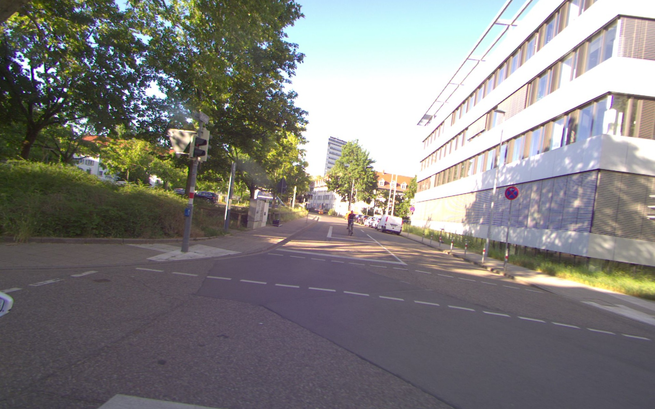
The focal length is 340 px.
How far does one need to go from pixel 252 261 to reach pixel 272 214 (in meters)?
16.4

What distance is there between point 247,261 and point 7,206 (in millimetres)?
5729

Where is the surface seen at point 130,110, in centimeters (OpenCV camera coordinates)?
(-960, -481, 1627)

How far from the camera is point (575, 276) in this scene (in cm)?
1336

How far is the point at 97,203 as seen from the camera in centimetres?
858

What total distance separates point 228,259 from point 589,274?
1496 centimetres

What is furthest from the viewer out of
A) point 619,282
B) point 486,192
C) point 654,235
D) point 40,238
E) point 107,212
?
point 486,192

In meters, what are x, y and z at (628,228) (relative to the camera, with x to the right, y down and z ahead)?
(14.85, 0.70, 16.70)

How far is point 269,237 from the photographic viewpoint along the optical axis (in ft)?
49.4

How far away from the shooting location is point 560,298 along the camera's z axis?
9.96m

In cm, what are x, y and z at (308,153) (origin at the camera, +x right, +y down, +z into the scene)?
(-233, -651, 3793)

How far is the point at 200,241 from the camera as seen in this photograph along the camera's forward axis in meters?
10.6

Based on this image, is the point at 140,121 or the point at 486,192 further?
the point at 486,192

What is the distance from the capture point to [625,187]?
16721mm

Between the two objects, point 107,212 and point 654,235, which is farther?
point 654,235

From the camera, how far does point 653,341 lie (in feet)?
20.8

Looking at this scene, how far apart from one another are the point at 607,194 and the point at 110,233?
829 inches

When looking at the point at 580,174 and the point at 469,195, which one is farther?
the point at 469,195

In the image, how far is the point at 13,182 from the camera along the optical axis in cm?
970

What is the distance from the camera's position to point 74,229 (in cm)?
773

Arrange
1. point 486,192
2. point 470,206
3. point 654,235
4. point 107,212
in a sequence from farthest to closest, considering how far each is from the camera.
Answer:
point 470,206 > point 486,192 > point 654,235 > point 107,212

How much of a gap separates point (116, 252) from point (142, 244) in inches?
49.0

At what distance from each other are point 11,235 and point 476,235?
3155 cm
